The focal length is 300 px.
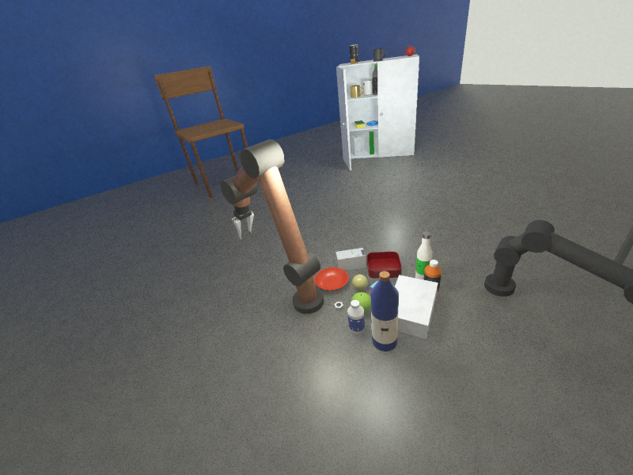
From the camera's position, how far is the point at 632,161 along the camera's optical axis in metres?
1.990

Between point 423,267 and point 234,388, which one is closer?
point 234,388

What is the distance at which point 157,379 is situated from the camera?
1063 mm

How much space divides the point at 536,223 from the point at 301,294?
872 mm

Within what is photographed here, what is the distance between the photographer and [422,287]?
1.174m

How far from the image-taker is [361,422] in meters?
0.864

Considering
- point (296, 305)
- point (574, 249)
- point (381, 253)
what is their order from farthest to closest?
point (381, 253), point (296, 305), point (574, 249)

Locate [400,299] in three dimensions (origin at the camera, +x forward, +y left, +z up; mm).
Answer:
(1137, -317, -234)

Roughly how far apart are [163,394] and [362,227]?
120.3 cm

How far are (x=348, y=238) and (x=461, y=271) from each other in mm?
580

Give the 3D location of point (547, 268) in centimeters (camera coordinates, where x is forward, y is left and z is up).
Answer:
(127.5, -97.6, -13.2)

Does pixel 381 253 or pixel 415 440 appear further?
pixel 381 253

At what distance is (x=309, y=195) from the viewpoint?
2.158m

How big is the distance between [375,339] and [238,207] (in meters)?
0.732

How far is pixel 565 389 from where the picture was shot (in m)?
0.868

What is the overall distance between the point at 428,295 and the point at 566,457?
1.782 ft

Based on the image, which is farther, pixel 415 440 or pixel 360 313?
pixel 360 313

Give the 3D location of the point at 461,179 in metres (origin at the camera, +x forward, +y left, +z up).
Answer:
(2.079, -0.999, 0.400)

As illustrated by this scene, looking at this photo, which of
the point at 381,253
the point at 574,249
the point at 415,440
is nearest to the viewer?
the point at 415,440

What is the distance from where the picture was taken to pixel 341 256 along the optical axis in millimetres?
1400

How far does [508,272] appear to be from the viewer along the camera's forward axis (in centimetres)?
113.6

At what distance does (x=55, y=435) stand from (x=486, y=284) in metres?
1.576

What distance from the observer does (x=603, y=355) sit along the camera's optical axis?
93.7 centimetres
